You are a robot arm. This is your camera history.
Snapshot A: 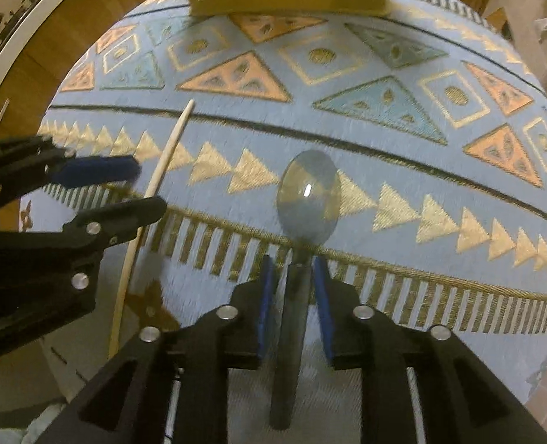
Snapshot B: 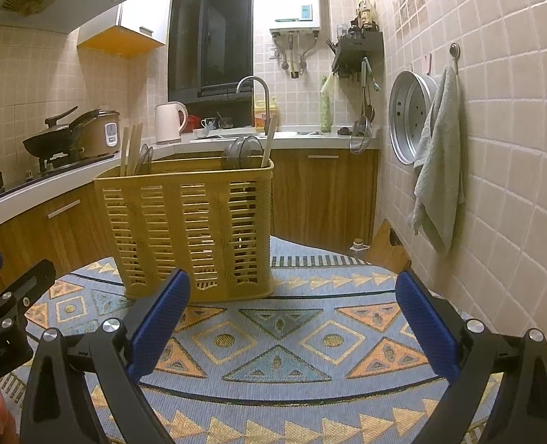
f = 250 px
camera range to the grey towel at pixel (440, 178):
427 mm
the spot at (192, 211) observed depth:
230 mm
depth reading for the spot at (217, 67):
1613 mm
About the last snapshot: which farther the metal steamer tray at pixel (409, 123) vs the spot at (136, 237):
the metal steamer tray at pixel (409, 123)
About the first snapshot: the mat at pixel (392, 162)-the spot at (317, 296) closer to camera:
the spot at (317, 296)
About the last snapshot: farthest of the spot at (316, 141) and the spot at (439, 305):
the spot at (316, 141)
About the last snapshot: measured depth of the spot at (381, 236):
990 mm
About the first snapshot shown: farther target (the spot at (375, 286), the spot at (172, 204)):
the spot at (172, 204)
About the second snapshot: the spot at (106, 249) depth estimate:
790 mm
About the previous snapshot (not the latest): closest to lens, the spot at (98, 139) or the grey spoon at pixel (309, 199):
the grey spoon at pixel (309, 199)
